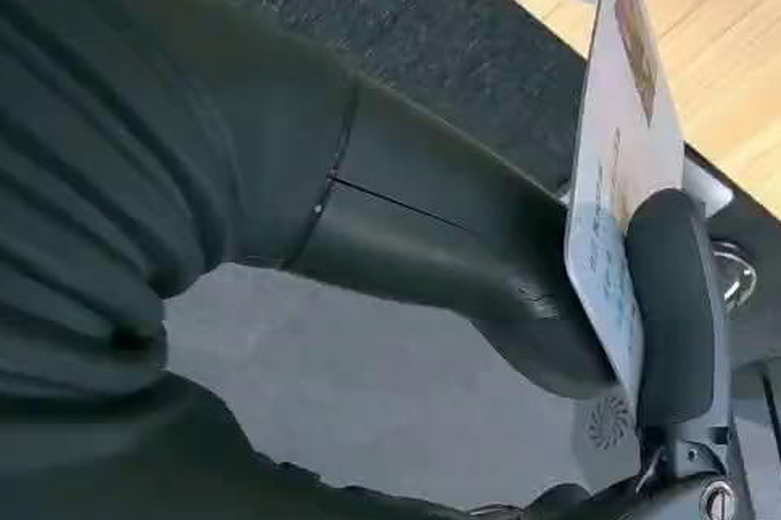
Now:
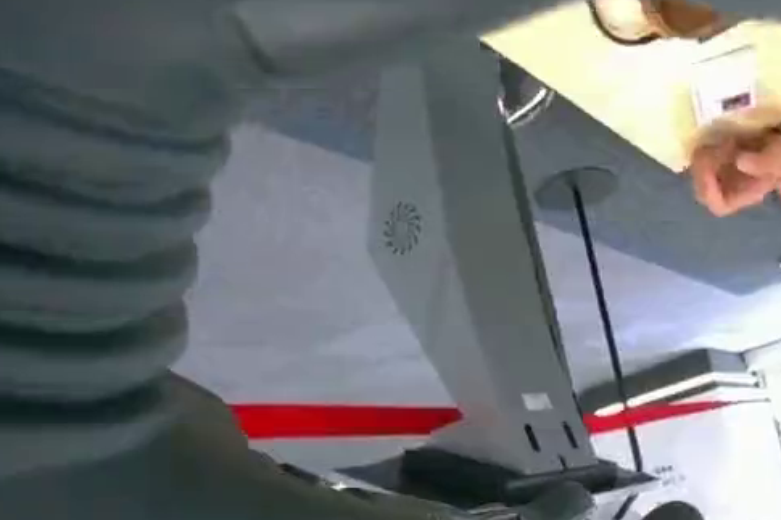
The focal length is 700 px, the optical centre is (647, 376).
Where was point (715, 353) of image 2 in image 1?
out of view
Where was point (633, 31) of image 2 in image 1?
out of view
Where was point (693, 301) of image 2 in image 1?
out of view
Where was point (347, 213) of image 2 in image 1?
[542, 398]
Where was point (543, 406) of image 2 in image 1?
out of view
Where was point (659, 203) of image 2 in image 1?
out of view
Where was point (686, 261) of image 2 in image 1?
out of view
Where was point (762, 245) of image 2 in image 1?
out of view
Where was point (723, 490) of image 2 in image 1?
out of view
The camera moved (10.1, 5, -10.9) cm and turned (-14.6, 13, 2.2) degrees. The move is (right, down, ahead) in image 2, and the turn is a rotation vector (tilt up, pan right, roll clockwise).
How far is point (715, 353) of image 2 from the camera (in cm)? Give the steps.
Match in image 1: out of view, so can't triangulate
Estimated depth ≈ 577.6 cm
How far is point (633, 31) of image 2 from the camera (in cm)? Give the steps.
Match in image 1: out of view, so can't triangulate
Estimated depth ≈ 48.9 cm
